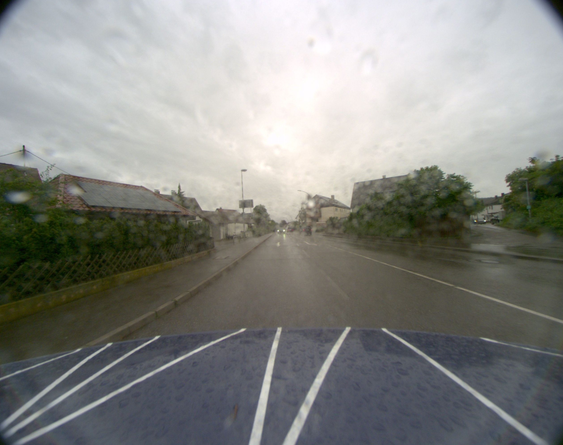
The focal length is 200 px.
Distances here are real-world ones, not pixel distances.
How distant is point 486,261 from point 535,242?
21.3 ft

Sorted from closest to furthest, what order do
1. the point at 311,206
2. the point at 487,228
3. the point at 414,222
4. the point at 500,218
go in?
1. the point at 414,222
2. the point at 487,228
3. the point at 500,218
4. the point at 311,206

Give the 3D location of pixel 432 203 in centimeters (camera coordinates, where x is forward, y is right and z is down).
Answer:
(1433, 1060, -130)

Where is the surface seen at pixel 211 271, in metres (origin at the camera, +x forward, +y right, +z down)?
(7.25, -2.49, 1.76)

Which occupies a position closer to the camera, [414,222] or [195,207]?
[414,222]

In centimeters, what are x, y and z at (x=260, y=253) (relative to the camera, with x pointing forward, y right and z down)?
(1273, -132, 194)

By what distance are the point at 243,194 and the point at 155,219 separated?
1084 cm

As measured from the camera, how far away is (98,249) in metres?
5.06

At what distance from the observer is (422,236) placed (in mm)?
15695

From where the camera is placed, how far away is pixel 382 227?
19.2 metres

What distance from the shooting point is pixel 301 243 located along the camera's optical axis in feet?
63.2

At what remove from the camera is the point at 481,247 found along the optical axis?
11.1 meters

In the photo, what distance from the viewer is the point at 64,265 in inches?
171

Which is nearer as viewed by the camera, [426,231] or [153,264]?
[153,264]

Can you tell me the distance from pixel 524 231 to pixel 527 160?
11.1 m

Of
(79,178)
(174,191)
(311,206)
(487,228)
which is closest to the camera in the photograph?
(79,178)

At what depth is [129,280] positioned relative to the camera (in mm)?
5515

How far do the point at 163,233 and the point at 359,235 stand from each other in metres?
21.3

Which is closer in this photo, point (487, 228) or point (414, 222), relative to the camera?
point (414, 222)

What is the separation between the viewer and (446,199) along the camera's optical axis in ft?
46.4

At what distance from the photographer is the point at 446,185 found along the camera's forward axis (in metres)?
14.8

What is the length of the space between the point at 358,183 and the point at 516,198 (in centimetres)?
1943

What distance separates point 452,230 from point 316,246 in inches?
385
